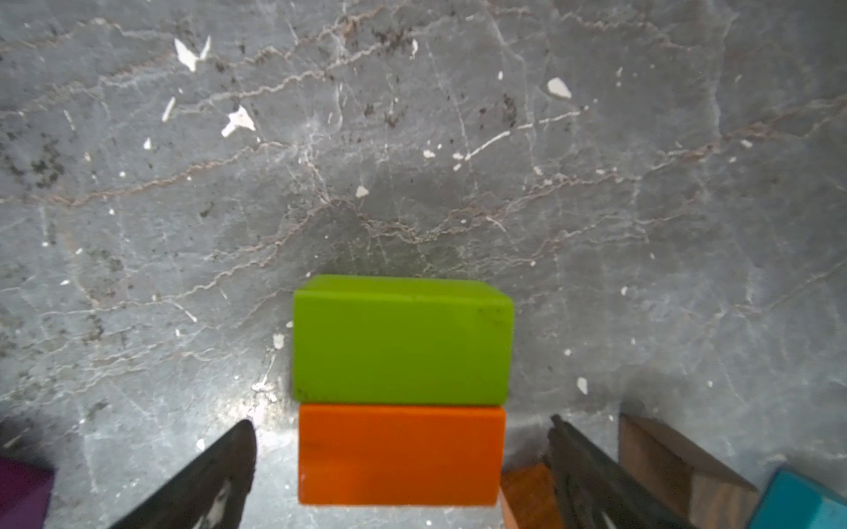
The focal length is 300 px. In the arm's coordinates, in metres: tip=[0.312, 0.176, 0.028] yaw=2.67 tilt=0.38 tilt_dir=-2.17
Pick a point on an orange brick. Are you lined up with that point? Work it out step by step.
Orange brick: pixel (400, 453)
Spot straight below the gripper: (410, 434)
Gap right in the image ~ -0.003 m
Gap up in the image ~ 0.002 m
Image right, in the arm's axes = (cos(yaw), sin(yaw)) = (cos(2.67), sin(2.67)) = (-0.891, 0.454)
Image up, in the arm's axes = (-sin(yaw), cos(yaw)) = (-0.454, -0.891)
Move = gap right * image right + gap up * image up = -0.003 * (-0.891, 0.454) + 0.002 * (-0.454, -0.891) = (0.002, -0.003) m
Target = tip + move = (0.312, 0.176) + (0.002, -0.003) = (0.314, 0.173) m
Length of the move = sqrt(0.002**2 + (-0.003)**2) = 0.004 m
Lined up (within 0.02 m)? 0.004 < 0.02, so yes
